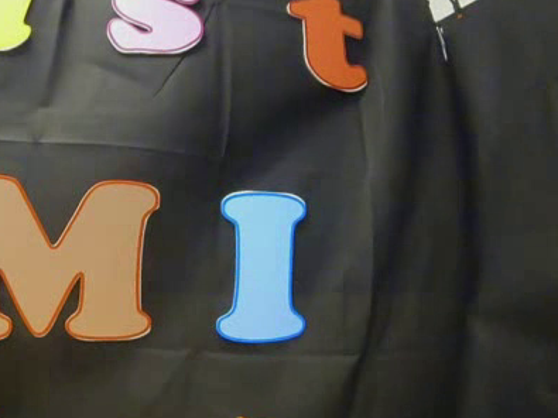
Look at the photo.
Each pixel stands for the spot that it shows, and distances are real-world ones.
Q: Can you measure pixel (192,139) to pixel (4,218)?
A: About 36.0cm.
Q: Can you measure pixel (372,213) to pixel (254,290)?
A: About 29.1cm.
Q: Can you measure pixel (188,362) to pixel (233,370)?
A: About 7.9cm.
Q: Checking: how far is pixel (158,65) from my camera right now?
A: About 84.0cm.
